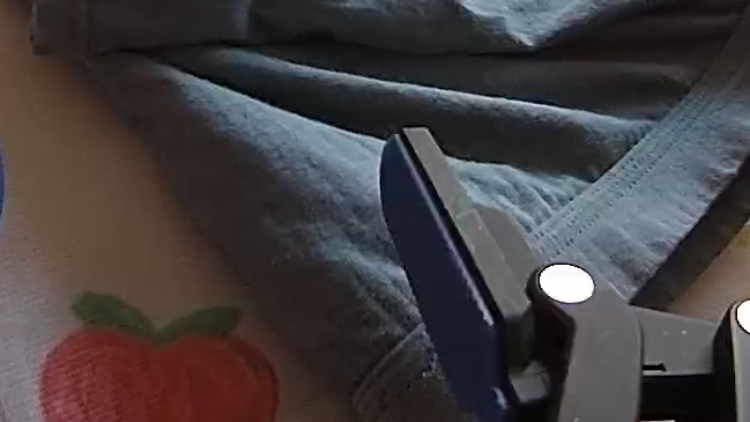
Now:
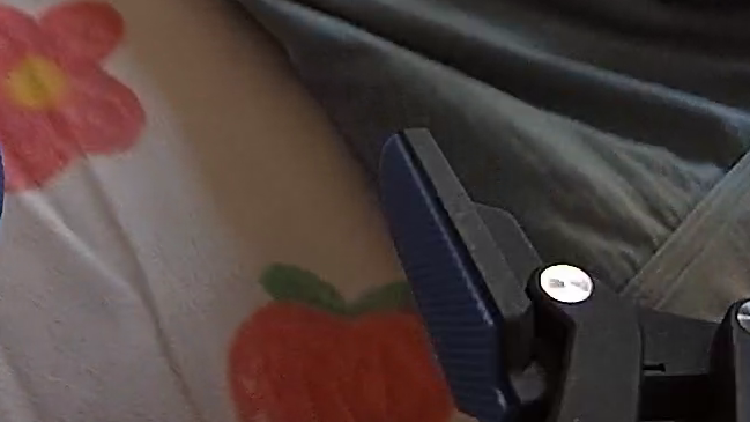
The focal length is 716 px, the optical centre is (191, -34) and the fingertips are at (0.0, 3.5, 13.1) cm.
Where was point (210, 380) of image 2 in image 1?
[23, 401]
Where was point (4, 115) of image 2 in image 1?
out of view
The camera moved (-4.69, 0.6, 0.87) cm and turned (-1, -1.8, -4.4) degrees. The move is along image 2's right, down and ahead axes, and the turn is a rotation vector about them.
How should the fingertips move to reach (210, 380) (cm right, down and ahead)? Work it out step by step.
Same point in image 1: (23, 401)
Lens distortion: too large to triangulate
Estimated depth ≈ 13.7 cm
Right of the camera ≈ 0.4 cm
Down from the camera ≈ 9.0 cm
Offset = (right, down, depth) − fingertips = (0.4, 9.0, 13.7) − (0.0, 3.5, 13.1) = (0.4, 5.5, 0.6) cm
Between the fingers? no
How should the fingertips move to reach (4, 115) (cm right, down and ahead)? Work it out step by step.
Same point in image 1: out of view, so can't triangulate
Estimated depth ≈ 18.0 cm
Right of the camera ≈ -4.9 cm
Down from the camera ≈ 3.9 cm
Offset = (right, down, depth) − fingertips = (-4.9, 3.9, 18.0) − (0.0, 3.5, 13.1) = (-4.9, 0.4, 4.9) cm
Between the fingers? no
